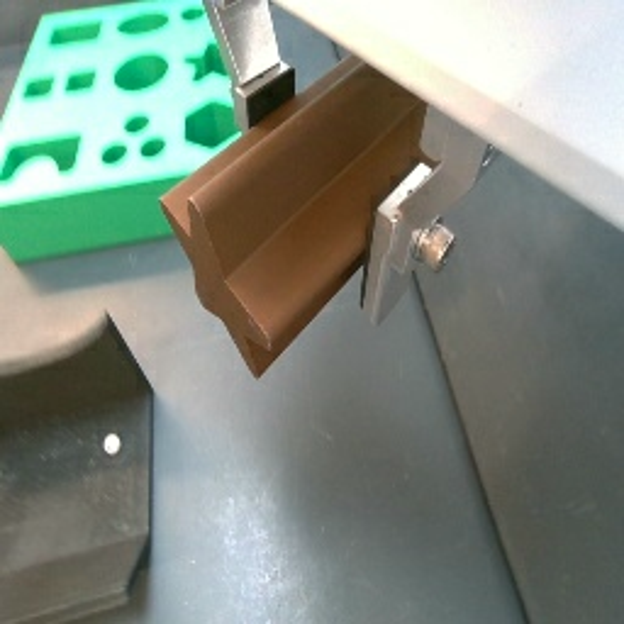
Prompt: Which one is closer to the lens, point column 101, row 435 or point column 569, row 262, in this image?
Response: Point column 569, row 262.

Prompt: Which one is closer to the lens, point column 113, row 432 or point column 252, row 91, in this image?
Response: Point column 252, row 91.

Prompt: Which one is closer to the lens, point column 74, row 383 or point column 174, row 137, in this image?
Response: Point column 74, row 383.

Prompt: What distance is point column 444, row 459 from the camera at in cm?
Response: 24.7 centimetres.

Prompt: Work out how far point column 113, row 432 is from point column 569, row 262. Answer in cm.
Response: 29.5 centimetres.

